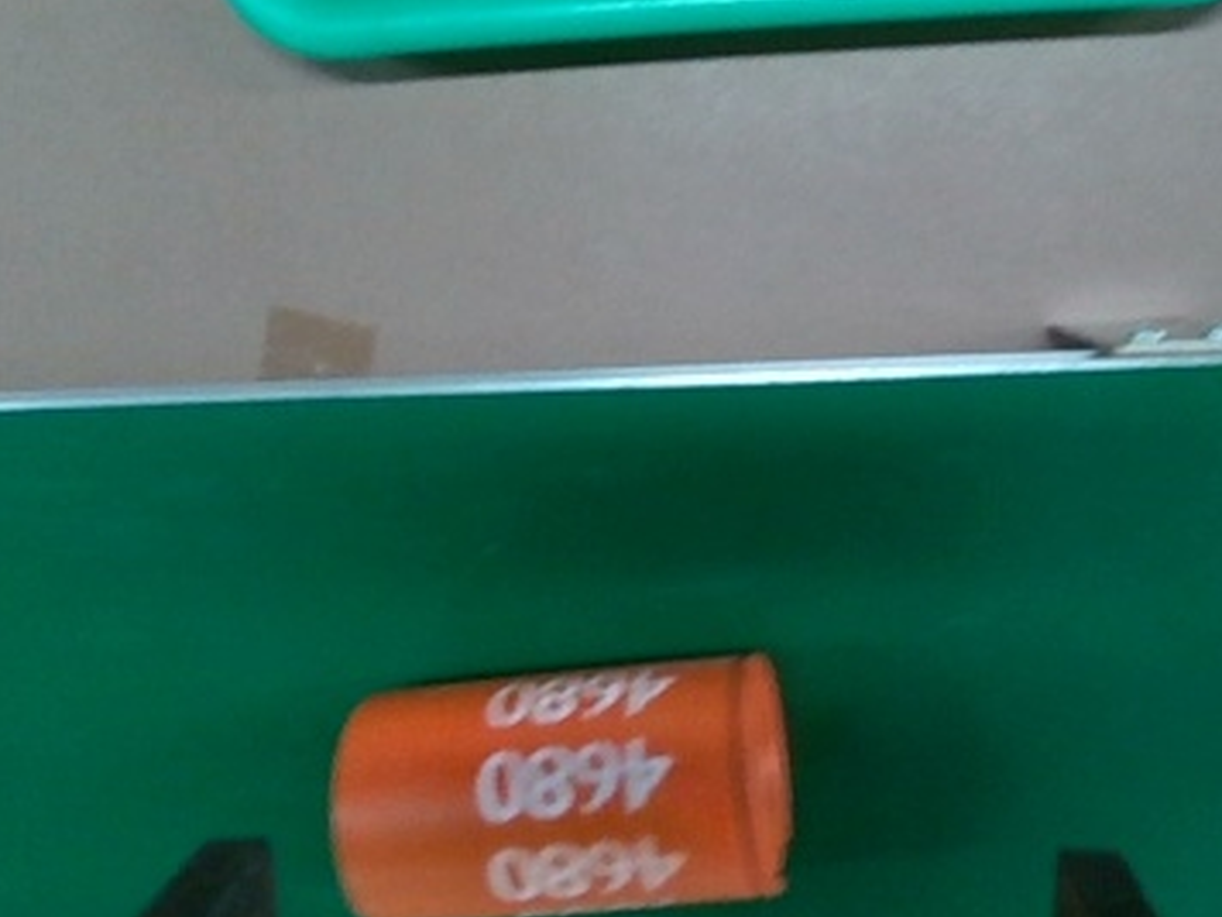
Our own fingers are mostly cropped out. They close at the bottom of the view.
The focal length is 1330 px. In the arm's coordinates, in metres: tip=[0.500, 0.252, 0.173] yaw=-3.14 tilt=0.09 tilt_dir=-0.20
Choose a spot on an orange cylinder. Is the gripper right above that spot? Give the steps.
Orange cylinder: at (623, 788)
Where the gripper would land: (732, 706)
Gap right in the image ~ -0.018 m
Gap up in the image ~ -0.013 m
Image right, in the arm's axes = (cos(yaw), sin(yaw)) = (cos(-3.14), sin(-3.14)) = (-1.000, -0.002)
Image up, in the arm's axes = (-sin(yaw), cos(yaw)) = (0.002, -1.000)
Move = gap right * image right + gap up * image up = -0.018 * (-1.000, -0.002) + (-0.013) * (0.002, -1.000) = (0.018, 0.013) m
Target = tip + move = (0.500, 0.252) + (0.018, 0.013) = (0.518, 0.265) m
Length of the move = sqrt(0.018**2 + 0.013**2) = 0.022 m
Lined up (within 0.02 m)? 0.022 >= 0.02, so no
